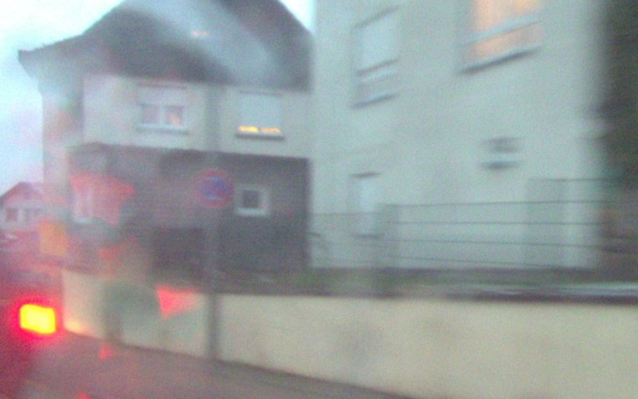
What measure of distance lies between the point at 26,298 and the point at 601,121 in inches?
257

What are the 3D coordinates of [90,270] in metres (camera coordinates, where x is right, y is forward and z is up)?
(-4.78, 16.92, -1.48)

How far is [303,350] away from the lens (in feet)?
33.4

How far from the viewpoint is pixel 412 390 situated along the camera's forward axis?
8.26m

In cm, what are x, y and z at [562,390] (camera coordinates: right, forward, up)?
(217, 660, -165)

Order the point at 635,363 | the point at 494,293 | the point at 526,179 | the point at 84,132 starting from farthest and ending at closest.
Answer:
the point at 84,132 → the point at 526,179 → the point at 494,293 → the point at 635,363

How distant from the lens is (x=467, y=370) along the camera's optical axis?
756cm

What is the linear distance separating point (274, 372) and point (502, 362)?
14.4 ft

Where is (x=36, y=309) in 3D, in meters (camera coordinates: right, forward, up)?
(-2.85, 8.15, -1.10)

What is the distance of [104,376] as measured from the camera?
12008 mm

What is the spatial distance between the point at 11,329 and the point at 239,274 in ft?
22.8

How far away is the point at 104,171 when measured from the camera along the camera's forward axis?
16.9m

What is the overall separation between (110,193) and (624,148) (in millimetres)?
11335

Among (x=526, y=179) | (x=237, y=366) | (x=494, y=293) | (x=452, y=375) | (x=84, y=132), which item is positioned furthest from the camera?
(x=84, y=132)

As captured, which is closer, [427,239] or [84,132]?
[427,239]

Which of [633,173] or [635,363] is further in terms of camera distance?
[633,173]

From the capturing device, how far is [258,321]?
37.2 ft

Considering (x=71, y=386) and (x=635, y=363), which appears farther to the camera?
(x=71, y=386)

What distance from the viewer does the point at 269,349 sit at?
10913 mm

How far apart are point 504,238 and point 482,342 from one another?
3.16m

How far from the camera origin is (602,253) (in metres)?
8.71

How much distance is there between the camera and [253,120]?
2590 centimetres

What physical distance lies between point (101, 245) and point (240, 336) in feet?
21.4
